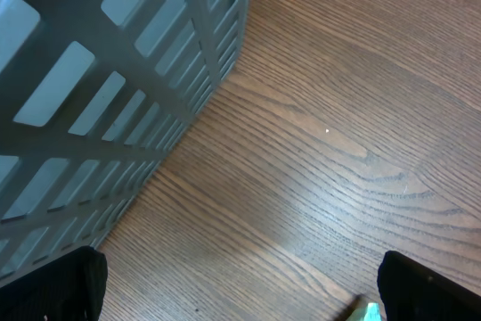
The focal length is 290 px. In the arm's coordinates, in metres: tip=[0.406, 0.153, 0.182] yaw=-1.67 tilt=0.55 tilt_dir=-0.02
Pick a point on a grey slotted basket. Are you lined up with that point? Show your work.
Grey slotted basket: pixel (88, 76)
Where the gripper would land: (247, 212)
Error right in the image ≈ -0.053 m
Error up in the image ≈ 0.063 m
Image right, in the arm's axes = (cos(yaw), sin(yaw)) = (cos(-1.67), sin(-1.67)) = (-0.099, -0.995)
Image up, in the arm's axes = (-sin(yaw), cos(yaw)) = (0.995, -0.099)
Move = error right × image right + error up × image up = -0.053 × (-0.099, -0.995) + 0.063 × (0.995, -0.099) = (0.068, 0.046) m
New position = tip + move = (0.406, 0.153) + (0.068, 0.046) = (0.474, 0.199) m
Length of the move = √(0.068² + 0.046²) = 0.082 m
Lined up (within 0.02 m)? 0.082 ≥ 0.02, so no
